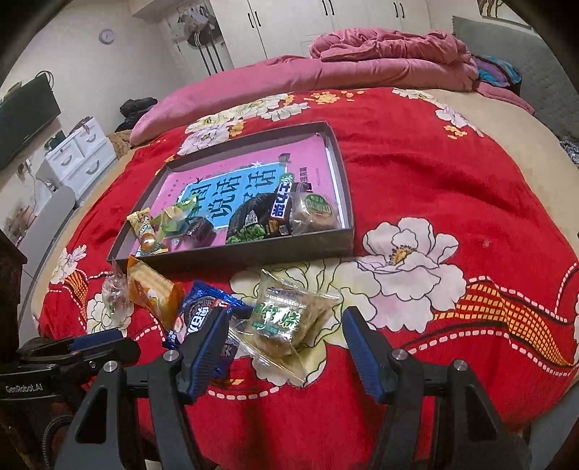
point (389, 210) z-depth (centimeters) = 19.9
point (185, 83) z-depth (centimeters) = 231.3
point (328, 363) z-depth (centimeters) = 13.3
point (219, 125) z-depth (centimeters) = 43.6
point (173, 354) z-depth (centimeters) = 7.3
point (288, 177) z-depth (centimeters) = 27.2
